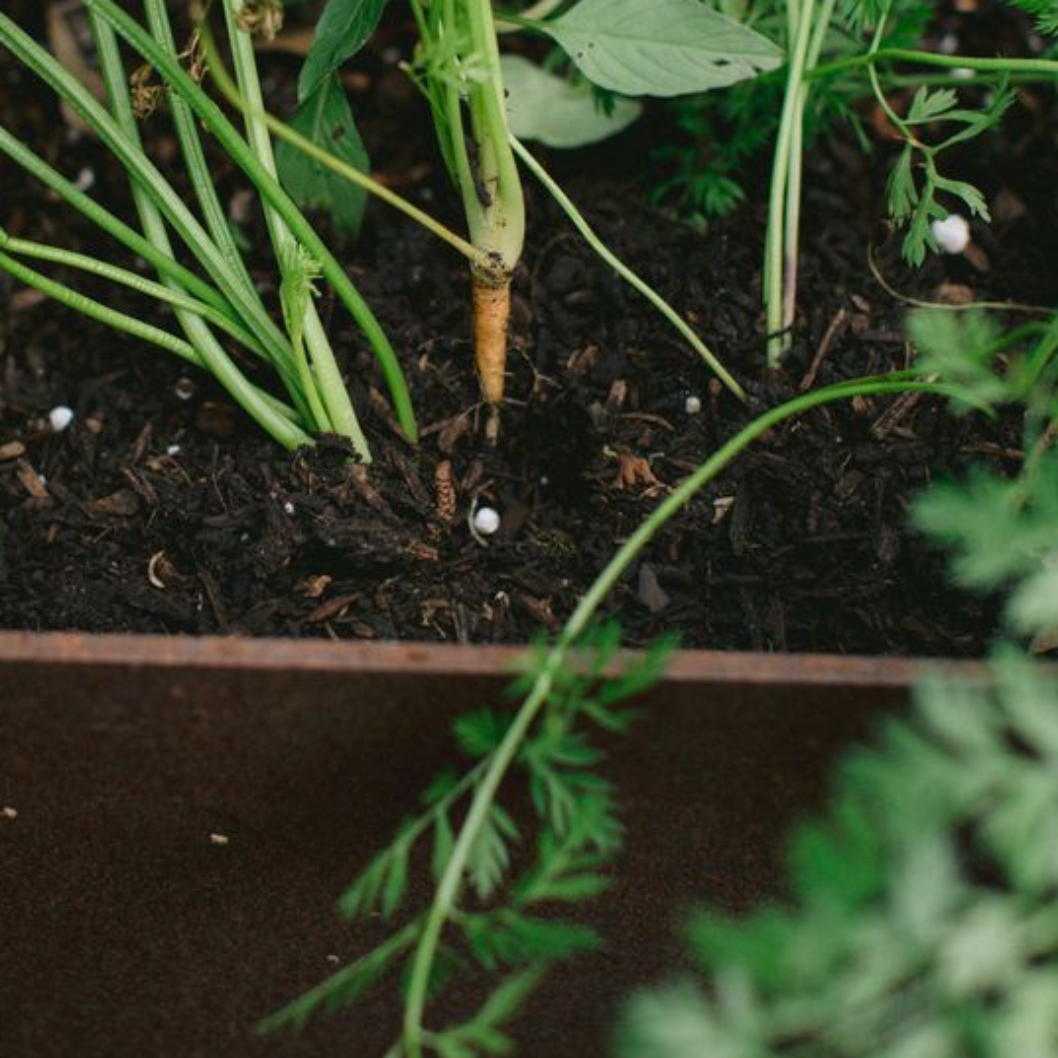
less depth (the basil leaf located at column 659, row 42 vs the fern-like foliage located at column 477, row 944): The fern-like foliage.
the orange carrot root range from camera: 51 cm.
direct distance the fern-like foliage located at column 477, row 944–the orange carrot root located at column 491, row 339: 14 cm.
